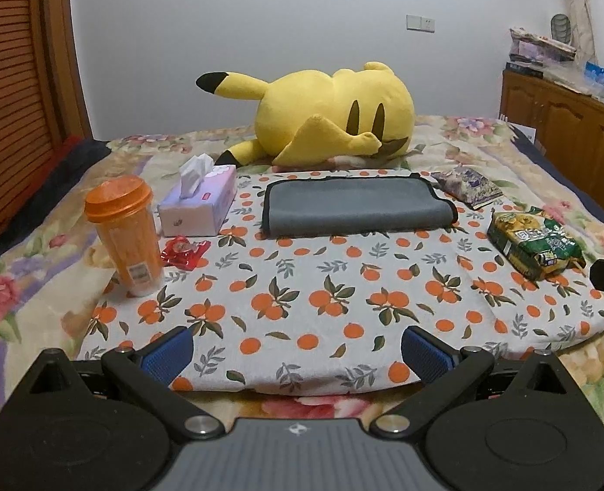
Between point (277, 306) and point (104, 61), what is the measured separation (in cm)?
193.2

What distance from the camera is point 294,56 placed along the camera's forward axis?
1534mm

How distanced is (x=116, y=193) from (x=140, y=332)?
0.156m

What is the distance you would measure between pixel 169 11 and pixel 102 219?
168.8 cm

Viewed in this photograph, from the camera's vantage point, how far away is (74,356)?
31.1 centimetres

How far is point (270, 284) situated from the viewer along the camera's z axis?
1.262 feet

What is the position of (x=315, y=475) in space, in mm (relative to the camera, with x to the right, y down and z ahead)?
(2, 39, 45)

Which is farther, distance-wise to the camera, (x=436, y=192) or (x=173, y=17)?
(x=173, y=17)

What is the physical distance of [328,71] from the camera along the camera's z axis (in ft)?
5.222

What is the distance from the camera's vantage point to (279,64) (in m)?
1.557

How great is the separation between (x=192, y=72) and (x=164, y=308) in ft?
5.355

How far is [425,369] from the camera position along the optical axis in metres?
0.115

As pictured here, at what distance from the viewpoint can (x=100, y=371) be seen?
3.22 inches

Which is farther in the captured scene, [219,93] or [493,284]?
[219,93]

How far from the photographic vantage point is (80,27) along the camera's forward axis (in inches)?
49.01

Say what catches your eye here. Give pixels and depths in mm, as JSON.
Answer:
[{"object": "orange-print cloth", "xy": [340, 301], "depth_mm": 359}, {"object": "red wrapper", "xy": [183, 251], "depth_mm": 426}, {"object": "tissue box", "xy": [199, 207], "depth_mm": 453}, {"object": "green snack bag", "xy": [534, 242], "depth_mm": 374}, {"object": "purple packet", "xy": [468, 188], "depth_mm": 545}, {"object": "orange cup", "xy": [127, 236], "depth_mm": 320}]

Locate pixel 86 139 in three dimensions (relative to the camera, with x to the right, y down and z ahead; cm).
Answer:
(-66.0, -32.9, 79.6)

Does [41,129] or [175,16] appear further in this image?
[175,16]
